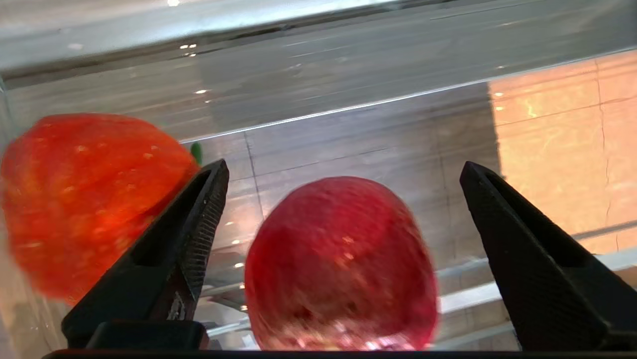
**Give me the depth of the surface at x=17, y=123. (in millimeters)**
It's 210 millimeters away.

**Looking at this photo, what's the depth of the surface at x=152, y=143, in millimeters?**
113 millimeters from the camera.

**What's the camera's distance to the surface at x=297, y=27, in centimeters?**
I'd estimate 22.6 centimeters.

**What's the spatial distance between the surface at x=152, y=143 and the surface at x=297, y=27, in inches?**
6.1 inches

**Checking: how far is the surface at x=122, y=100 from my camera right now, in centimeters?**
The depth is 21.9 centimeters.

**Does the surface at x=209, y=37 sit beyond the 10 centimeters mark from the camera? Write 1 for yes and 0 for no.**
1

